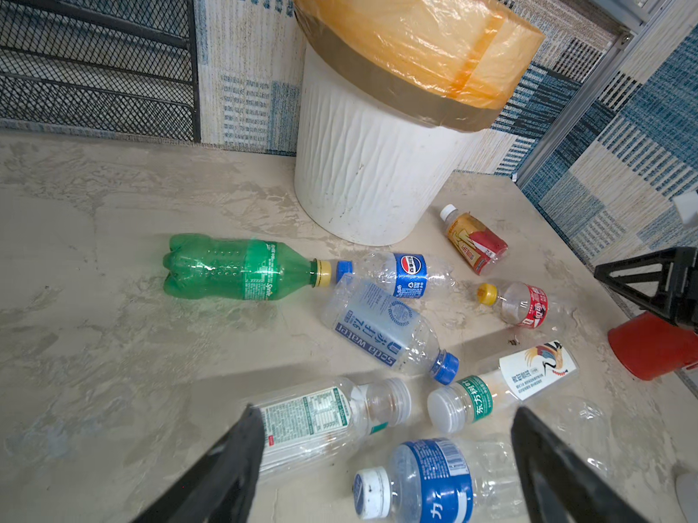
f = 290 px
If the gripper was sweeping rightward in the camera view to line up with the green bottle at (242, 269) and stopped now, which describes its error, stopped short or overshot?
overshot
Splitting the image with a vertical line between the white cap at (370, 489) and the green bottle at (242, 269), is the white cap at (370, 489) in the left or right part?
right
